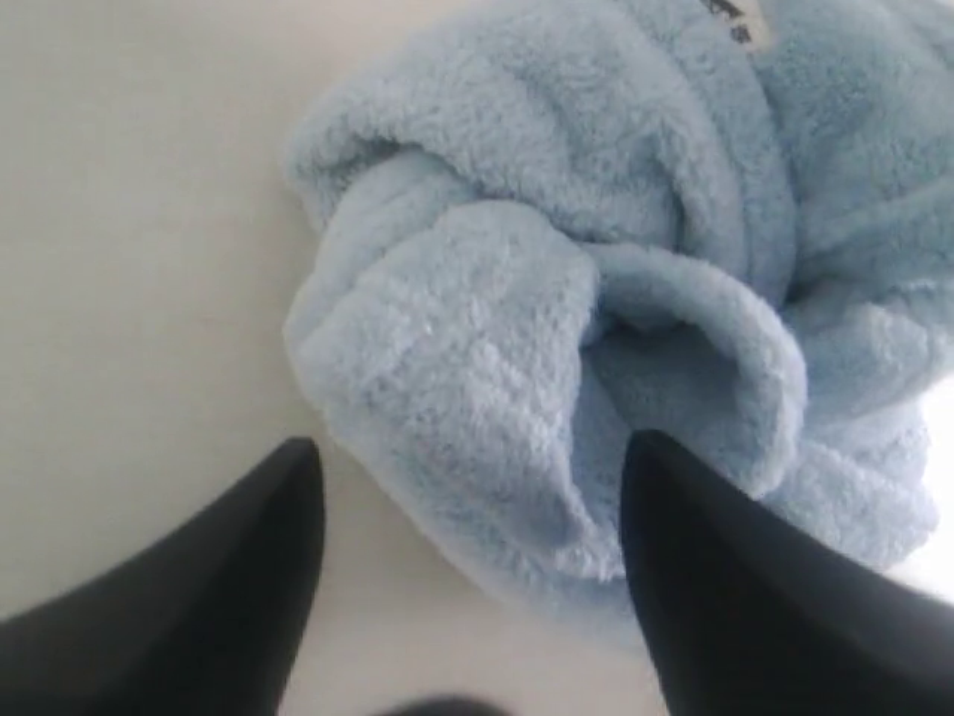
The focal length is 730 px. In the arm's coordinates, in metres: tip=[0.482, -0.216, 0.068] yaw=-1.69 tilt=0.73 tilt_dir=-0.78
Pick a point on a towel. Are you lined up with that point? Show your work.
Towel: pixel (604, 220)
Where the gripper would land if lowered vertically: (459, 517)
Error right in the image ~ 0.035 m
Error up in the image ~ 0.061 m
Image right, in the arm's axes = (cos(yaw), sin(yaw)) = (cos(-1.69), sin(-1.69)) = (-0.119, -0.993)
Image up, in the arm's axes = (-sin(yaw), cos(yaw)) = (0.993, -0.119)
Move = error right * image right + error up * image up = 0.035 * (-0.119, -0.993) + 0.061 * (0.993, -0.119) = (0.056, -0.042) m
New position = tip + move = (0.482, -0.216) + (0.056, -0.042) = (0.538, -0.258) m
Distance to move = sqrt(0.056**2 + (-0.042)**2) = 0.070 m
Lined up (within 0.02 m)? 0.070 >= 0.02, so no
